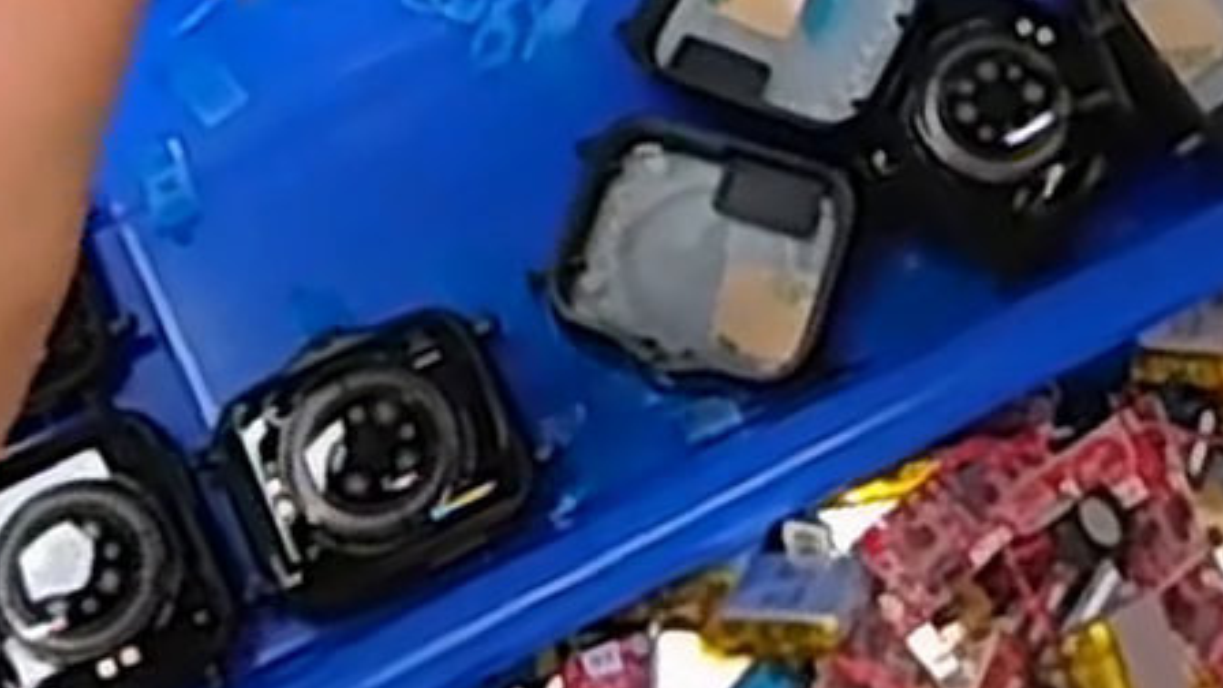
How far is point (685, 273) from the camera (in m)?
0.328
